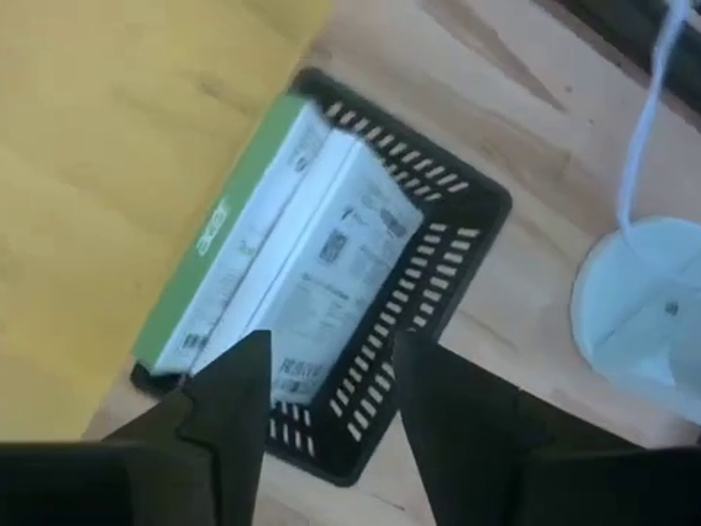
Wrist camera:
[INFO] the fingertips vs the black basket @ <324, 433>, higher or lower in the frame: Higher.
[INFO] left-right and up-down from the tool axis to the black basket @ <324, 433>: Right by 0.006 m, down by 0.105 m.
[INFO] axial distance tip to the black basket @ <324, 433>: 0.096 m.
